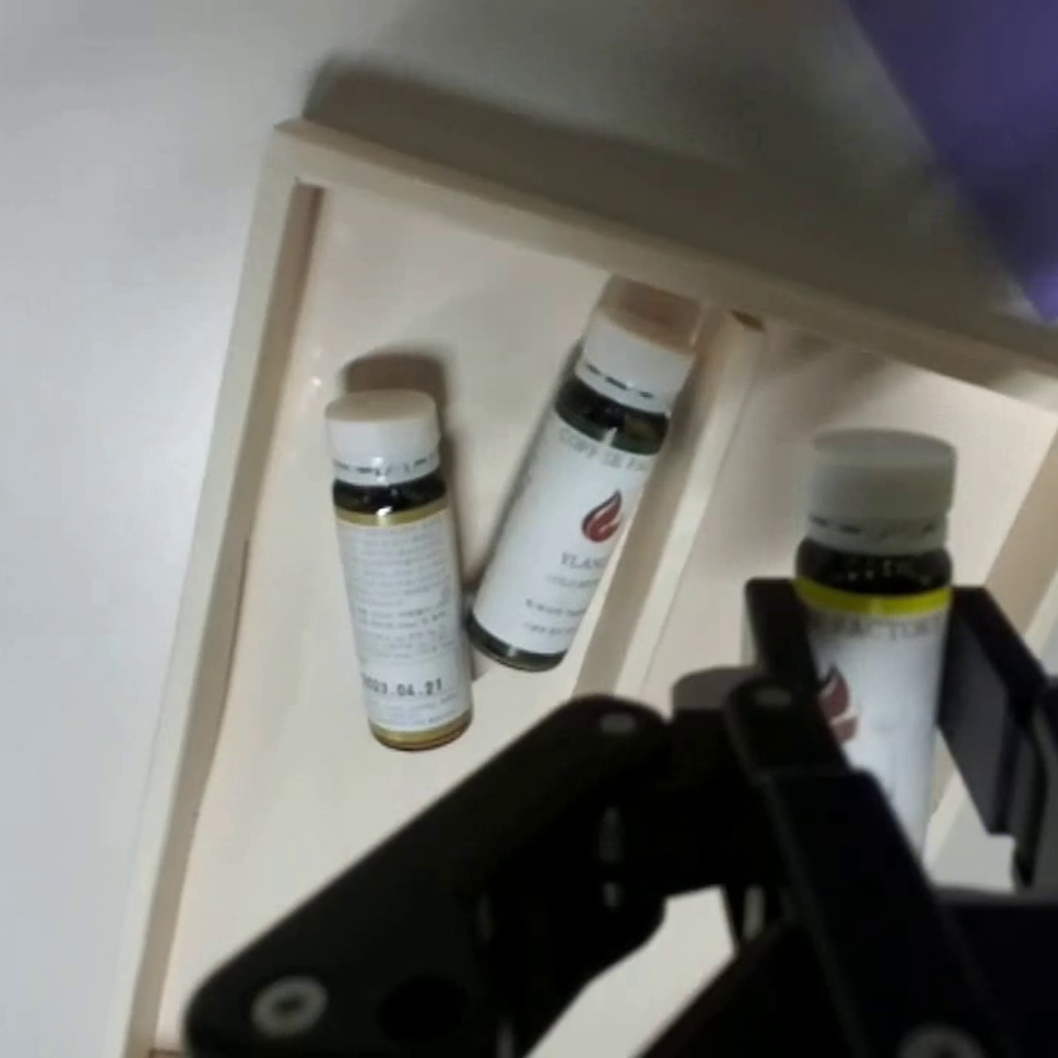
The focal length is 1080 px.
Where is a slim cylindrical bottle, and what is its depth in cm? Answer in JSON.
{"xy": [604, 431], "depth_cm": 21.3}
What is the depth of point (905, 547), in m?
0.154
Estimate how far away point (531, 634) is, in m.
0.229
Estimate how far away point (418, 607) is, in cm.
22.5
